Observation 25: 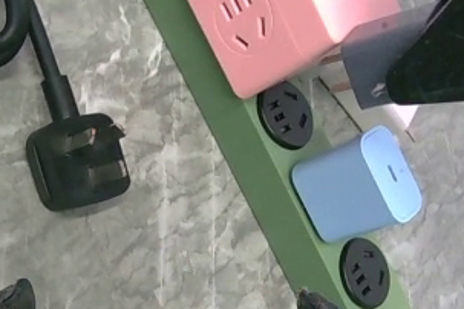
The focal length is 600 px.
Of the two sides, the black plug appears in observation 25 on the left.
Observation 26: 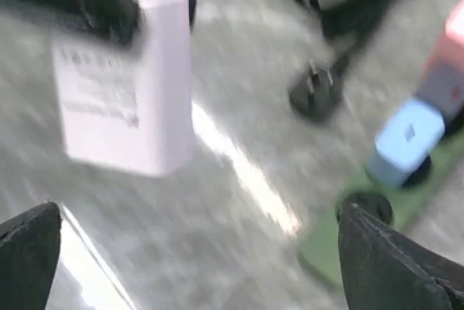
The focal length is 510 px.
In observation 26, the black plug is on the right.
